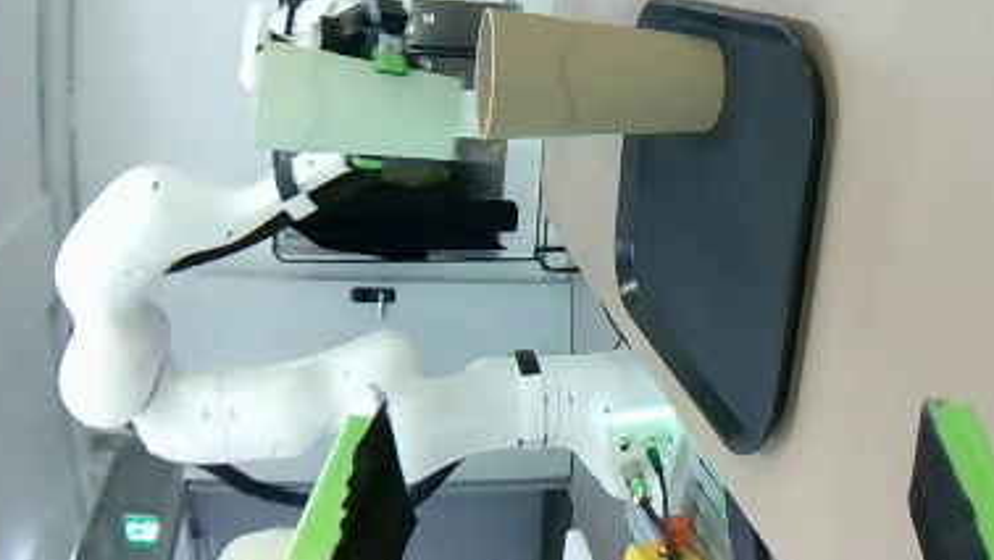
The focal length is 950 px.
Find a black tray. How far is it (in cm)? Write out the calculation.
Pixel: (719, 203)
Opposite edges: (694, 400), (739, 11)
Apparent size = sqrt((739 - 694)^2 + (400 - 11)^2) = 392 px
Actual size ≈ 26.3 cm
Depth = focal length * actual size / apparent size = 950 * 26.3 / 392 = 63.7 cm
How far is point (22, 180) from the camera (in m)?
3.343
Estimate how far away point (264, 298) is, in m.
4.296
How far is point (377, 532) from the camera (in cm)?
12.2
